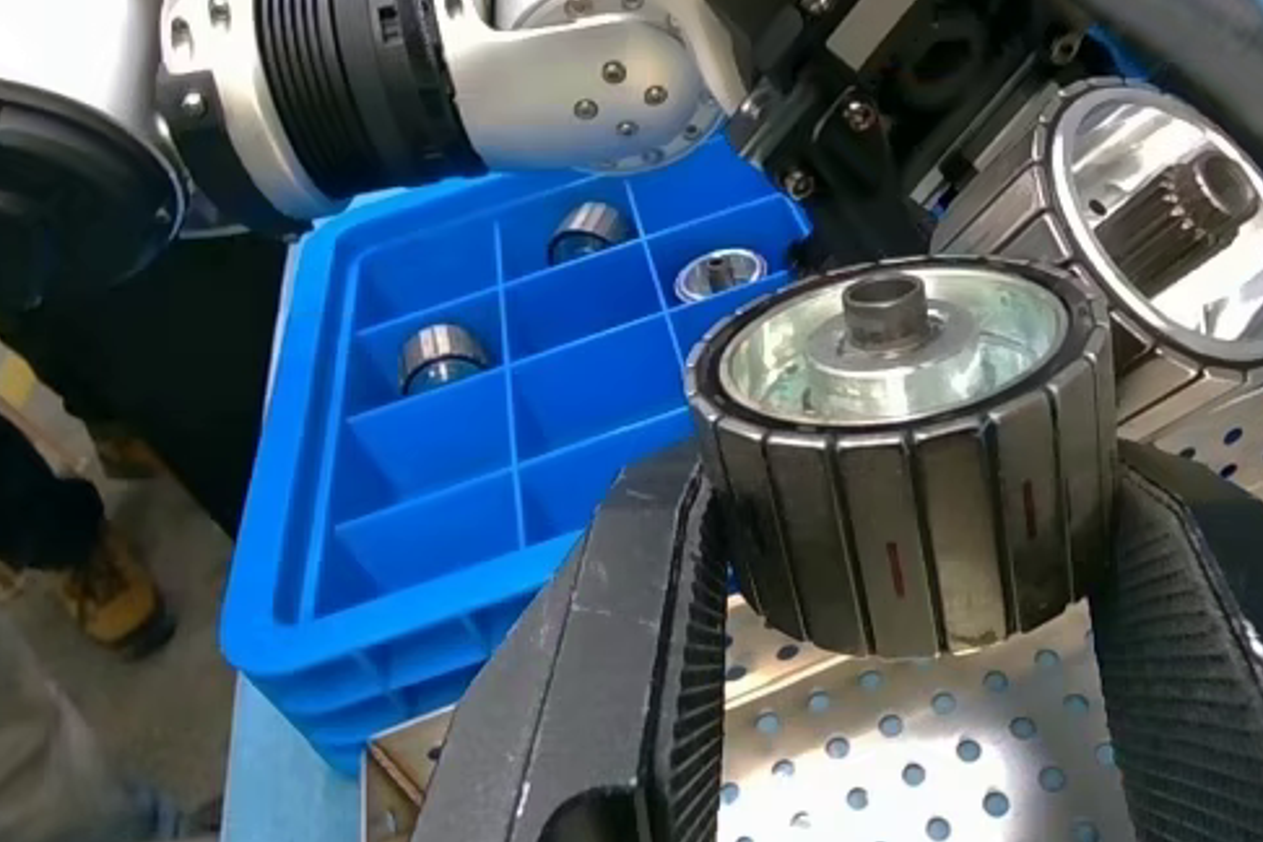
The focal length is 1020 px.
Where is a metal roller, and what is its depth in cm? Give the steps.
Location: (905, 417)
Endpoints: (706, 468), (1114, 448)
Span in the image = √((1114 − 706)² + (468 − 448)²) = 408 px
Actual span ≈ 3.4 cm
Distance = focal length × actual span ÷ span in the image = 1020 × 3.4 ÷ 408 = 8.5 cm
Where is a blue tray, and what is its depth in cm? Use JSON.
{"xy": [409, 523], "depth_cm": 29.4}
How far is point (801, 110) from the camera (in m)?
0.15
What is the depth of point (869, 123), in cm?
15.1
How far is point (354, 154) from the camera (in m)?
0.23
